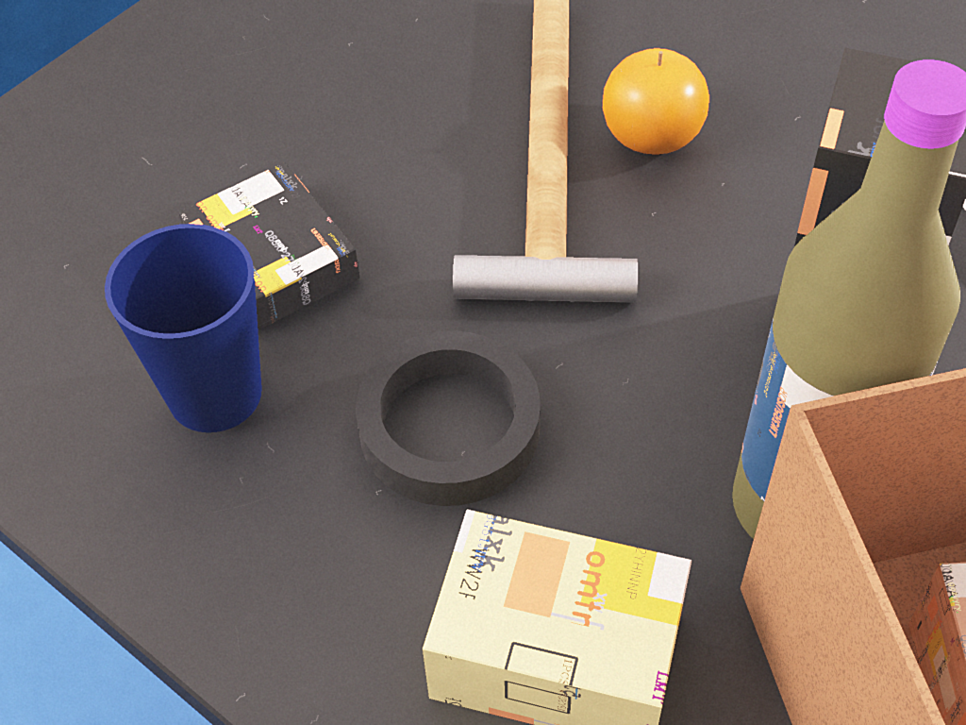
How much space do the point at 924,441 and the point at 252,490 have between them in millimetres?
359

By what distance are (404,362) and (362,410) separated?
40 mm

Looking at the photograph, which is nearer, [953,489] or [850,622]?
[850,622]

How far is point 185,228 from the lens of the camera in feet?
2.446

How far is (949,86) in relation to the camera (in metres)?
0.515

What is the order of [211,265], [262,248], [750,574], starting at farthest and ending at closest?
[262,248]
[211,265]
[750,574]

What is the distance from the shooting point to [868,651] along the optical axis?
1.827ft

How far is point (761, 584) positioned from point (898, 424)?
0.118 metres

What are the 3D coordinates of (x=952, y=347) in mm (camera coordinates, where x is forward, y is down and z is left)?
(816, -9, -277)

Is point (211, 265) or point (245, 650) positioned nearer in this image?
point (245, 650)

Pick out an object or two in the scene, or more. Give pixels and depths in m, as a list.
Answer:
- box [554, 626]: 0.652 m
- cup [186, 298]: 0.782 m

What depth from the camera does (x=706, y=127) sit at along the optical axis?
929mm

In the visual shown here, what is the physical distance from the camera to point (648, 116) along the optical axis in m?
0.870

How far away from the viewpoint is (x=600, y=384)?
2.645 feet

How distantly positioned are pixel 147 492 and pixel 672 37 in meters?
0.491

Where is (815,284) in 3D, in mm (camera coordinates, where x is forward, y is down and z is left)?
(589, -33, -142)

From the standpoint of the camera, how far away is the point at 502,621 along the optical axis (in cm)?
65.4

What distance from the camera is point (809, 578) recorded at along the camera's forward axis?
61.1 cm
